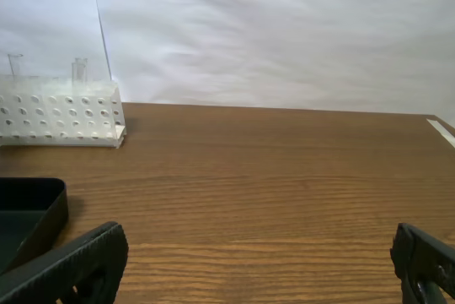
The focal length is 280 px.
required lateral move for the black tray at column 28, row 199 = left
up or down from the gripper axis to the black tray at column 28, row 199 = down
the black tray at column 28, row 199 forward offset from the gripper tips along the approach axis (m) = 0.17
